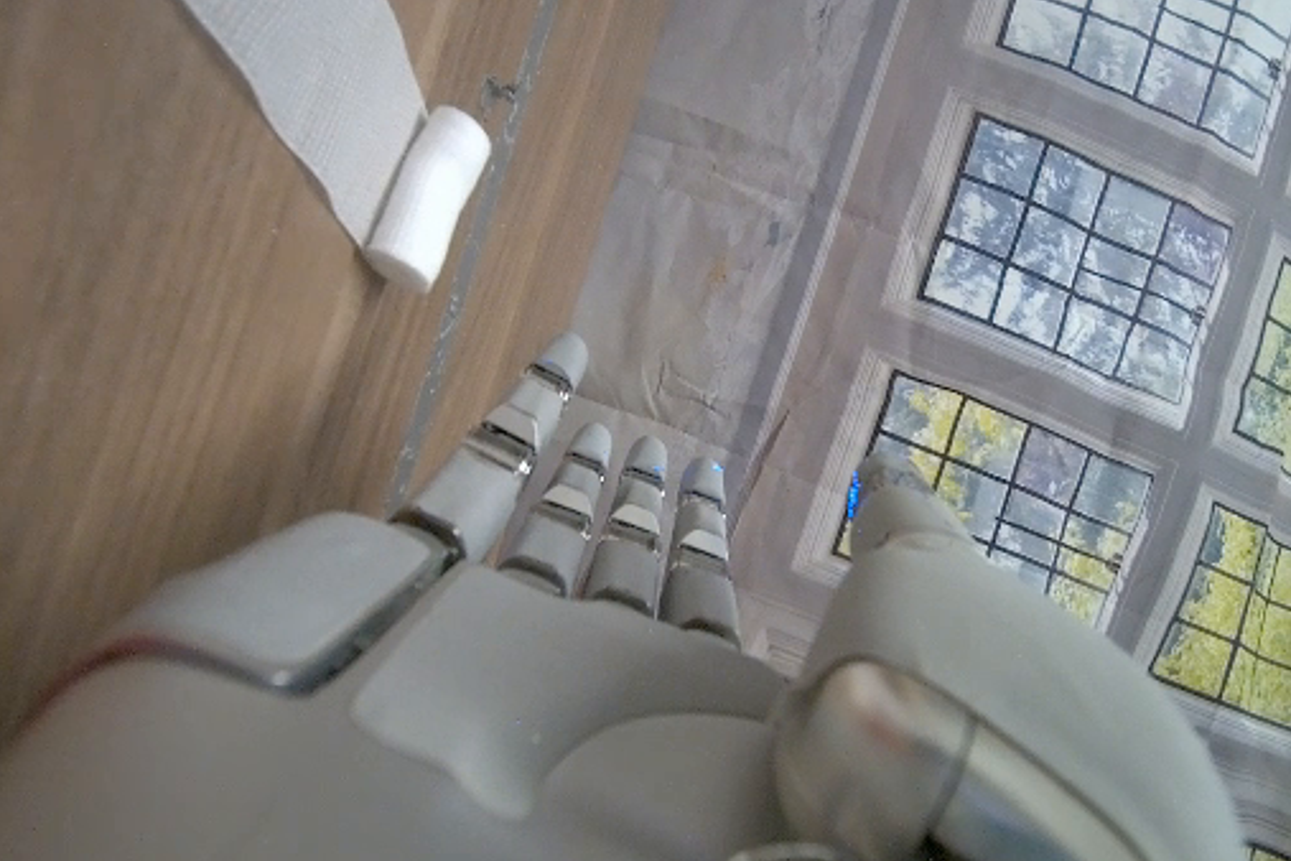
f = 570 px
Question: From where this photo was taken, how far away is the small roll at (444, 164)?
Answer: 18.5 centimetres

